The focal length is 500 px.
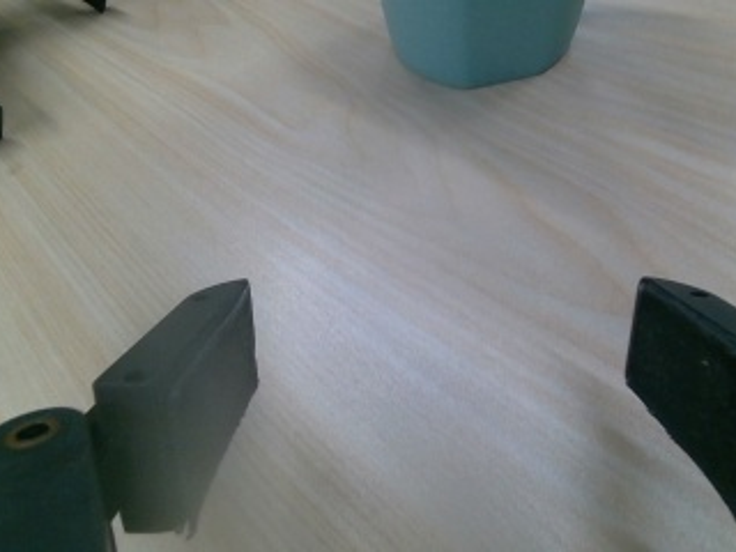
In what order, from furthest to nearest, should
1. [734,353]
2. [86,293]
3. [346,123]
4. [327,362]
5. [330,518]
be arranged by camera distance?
[346,123] > [86,293] > [327,362] > [330,518] > [734,353]

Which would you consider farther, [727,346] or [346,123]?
[346,123]

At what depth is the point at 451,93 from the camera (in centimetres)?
18.3

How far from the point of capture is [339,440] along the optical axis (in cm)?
12.3

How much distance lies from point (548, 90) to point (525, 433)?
123 millimetres

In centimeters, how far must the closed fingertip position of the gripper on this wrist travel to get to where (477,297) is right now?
2.9

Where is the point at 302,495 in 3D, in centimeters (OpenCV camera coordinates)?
(-1.5, 5.2, 11.8)

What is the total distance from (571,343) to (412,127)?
9.4 cm

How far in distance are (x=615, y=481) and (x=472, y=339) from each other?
46 millimetres

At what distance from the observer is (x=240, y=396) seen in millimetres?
91

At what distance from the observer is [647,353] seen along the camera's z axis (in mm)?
87

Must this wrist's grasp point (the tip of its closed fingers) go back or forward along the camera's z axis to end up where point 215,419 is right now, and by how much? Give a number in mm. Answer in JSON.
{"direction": "back", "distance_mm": 32}

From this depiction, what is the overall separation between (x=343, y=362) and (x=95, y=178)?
4.86 inches

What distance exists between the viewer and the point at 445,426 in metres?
0.12

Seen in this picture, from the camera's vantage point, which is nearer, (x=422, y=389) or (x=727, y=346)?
(x=727, y=346)

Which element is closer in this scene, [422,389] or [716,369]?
[716,369]

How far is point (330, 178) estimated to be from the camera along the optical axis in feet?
0.56

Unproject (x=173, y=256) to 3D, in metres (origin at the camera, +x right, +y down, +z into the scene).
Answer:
(-0.061, -0.006, 0.162)

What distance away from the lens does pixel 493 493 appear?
11.1 centimetres

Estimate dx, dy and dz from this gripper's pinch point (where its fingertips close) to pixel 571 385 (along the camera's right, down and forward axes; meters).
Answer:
(0.035, 0.018, 0.008)

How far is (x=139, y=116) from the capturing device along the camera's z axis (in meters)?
0.20

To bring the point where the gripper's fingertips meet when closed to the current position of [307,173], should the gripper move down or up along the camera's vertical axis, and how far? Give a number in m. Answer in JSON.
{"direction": "up", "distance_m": 0.043}

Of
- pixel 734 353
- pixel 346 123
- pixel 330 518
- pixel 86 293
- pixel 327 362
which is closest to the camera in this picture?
pixel 734 353

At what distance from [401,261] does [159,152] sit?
0.11 metres

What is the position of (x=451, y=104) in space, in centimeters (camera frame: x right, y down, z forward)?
(3.1, -6.2, 17.9)

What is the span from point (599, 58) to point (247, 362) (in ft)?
0.56

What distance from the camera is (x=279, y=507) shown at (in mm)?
118
